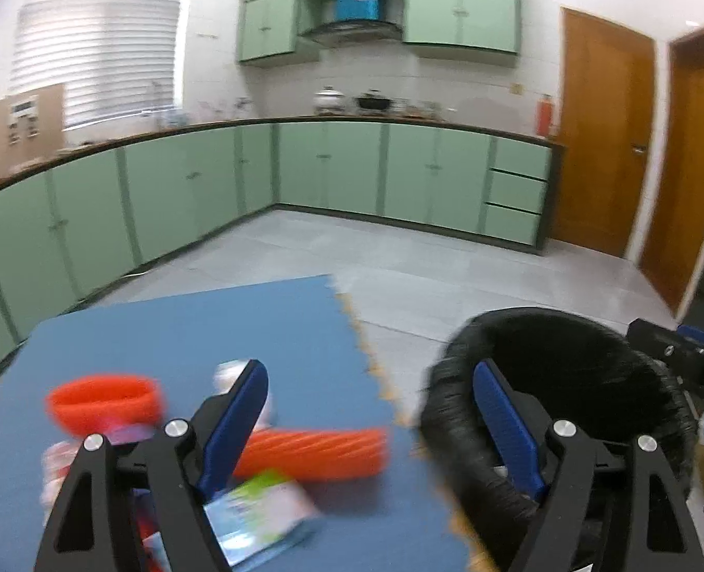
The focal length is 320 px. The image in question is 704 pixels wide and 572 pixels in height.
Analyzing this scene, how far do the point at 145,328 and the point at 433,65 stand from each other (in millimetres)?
2604

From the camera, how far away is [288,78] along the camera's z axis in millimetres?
2516

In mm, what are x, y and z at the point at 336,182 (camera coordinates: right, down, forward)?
(-117, -755, 2262)

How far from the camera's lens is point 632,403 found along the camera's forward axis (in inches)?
11.07

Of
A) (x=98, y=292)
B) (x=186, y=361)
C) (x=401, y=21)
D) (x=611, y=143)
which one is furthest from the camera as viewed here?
(x=401, y=21)

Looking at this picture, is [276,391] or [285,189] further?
[285,189]

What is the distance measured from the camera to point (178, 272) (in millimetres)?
1562

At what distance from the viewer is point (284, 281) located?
1.532 ft

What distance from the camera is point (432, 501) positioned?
18.4cm

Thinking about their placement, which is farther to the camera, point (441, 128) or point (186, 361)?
point (441, 128)

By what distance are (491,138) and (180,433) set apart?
206.7 cm

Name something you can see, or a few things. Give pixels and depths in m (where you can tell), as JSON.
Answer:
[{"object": "light packet", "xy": [260, 509], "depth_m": 0.166}, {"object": "orange roll", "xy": [317, 452], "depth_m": 0.184}, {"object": "orange bowl", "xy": [104, 400]}, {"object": "blue foam mat", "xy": [244, 322], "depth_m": 0.377}, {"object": "bin", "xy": [473, 374]}]

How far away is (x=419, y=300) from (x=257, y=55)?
7.931ft

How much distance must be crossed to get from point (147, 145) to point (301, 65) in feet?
5.902

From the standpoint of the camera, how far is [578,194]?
6.595 ft

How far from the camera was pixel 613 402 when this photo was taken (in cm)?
31.1

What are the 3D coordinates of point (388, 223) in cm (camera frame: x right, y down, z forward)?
(25.8, -45.0, 224.3)

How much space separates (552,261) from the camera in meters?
1.799
